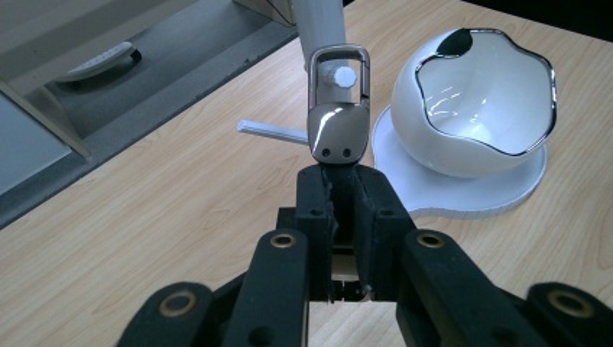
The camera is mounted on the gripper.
How wide should I open the fingers to get around the glossy white bowl?
13.3 cm
So how far away from us is the glossy white bowl in this picture?
31.5 cm
